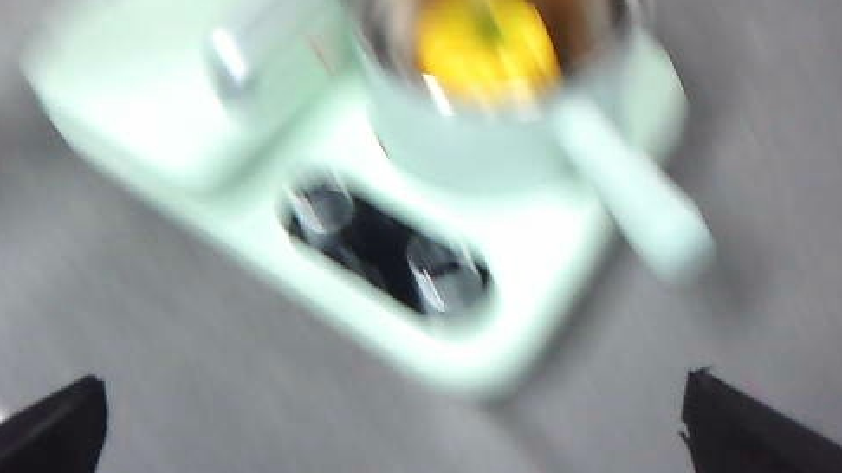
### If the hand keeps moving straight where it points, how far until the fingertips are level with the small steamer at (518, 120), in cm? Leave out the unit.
26.6

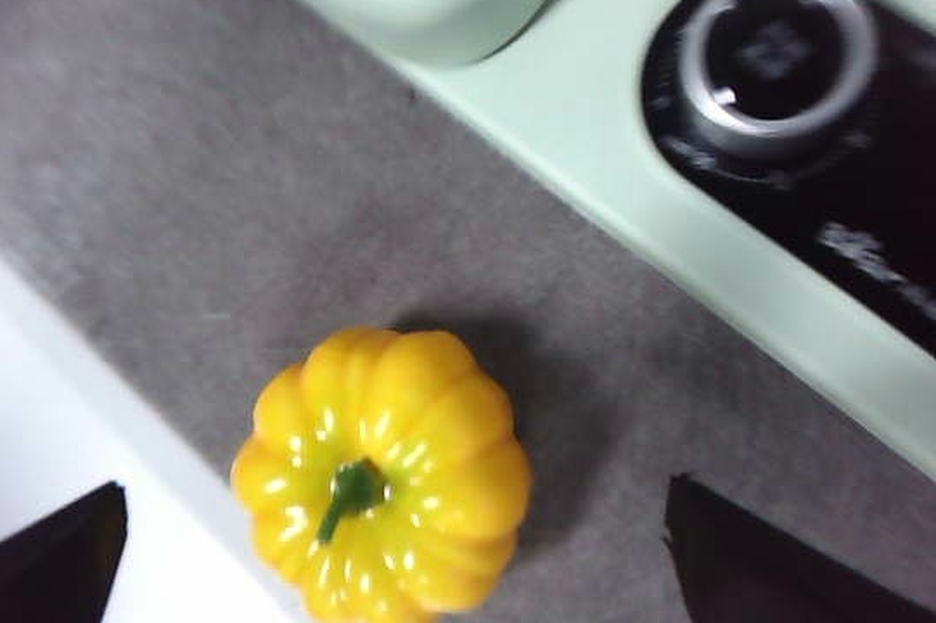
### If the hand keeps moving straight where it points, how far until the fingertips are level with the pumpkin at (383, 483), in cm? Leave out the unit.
6.6

